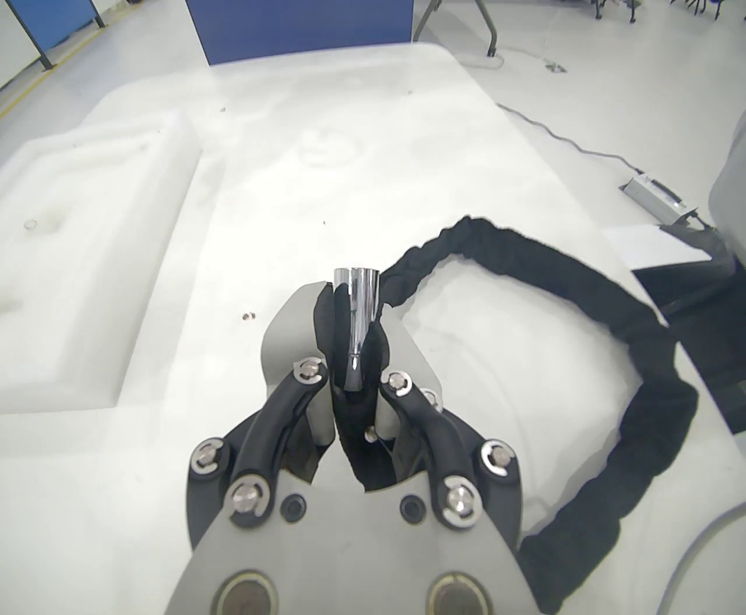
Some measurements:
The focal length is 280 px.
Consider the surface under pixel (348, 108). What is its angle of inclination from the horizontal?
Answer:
0°
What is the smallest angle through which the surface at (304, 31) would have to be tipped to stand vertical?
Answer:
3°
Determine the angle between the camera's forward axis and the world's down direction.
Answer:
32°
